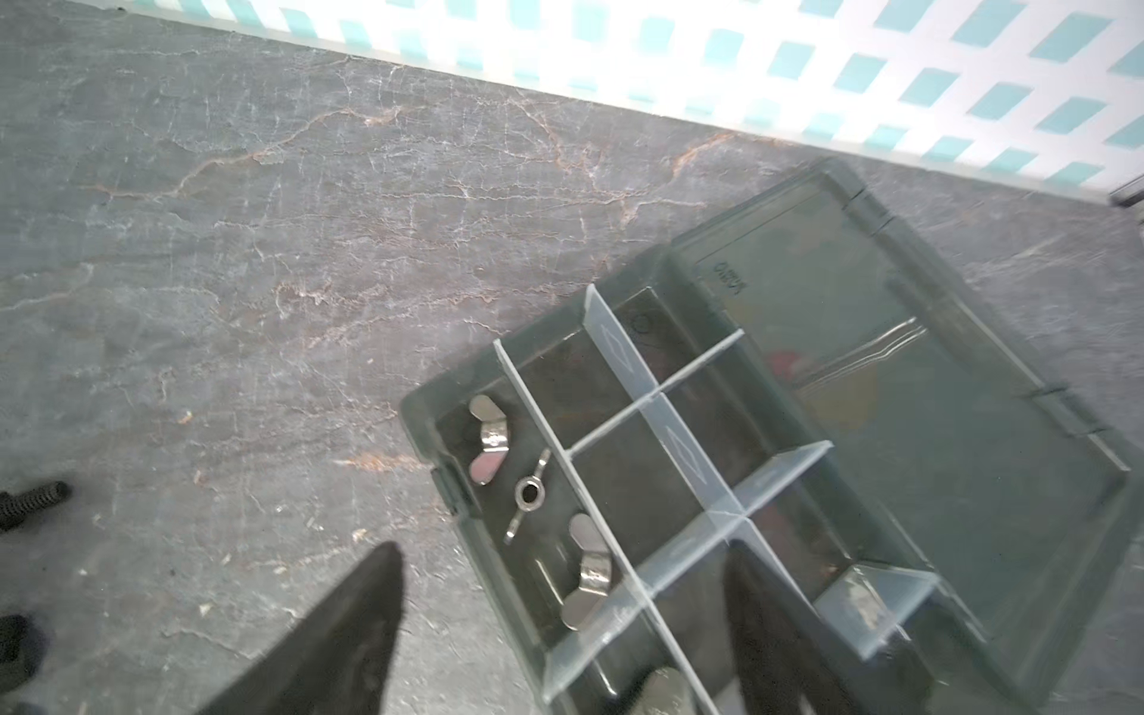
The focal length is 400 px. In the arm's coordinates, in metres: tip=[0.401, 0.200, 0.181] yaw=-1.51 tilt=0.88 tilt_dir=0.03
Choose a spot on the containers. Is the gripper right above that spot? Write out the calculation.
Containers: at (426, 409)
Spot straight below the gripper: (549, 546)
Gap right in the image ≈ -0.077 m
Gap up in the image ≈ 0.073 m
Image right, in the arm's axes = (cos(yaw), sin(yaw)) = (cos(-1.51), sin(-1.51)) = (0.061, -0.998)
Image up, in the arm's axes = (-sin(yaw), cos(yaw)) = (0.998, 0.061)
Move = gap right * image right + gap up * image up = -0.077 * (0.061, -0.998) + 0.073 * (0.998, 0.061) = (0.068, 0.081) m
Goal = tip + move = (0.401, 0.200) + (0.068, 0.081) = (0.469, 0.281) m
Length of the move = sqrt(0.068^2 + 0.081^2) = 0.106 m
Lined up (within 0.02 m)? 0.106 >= 0.02, so no
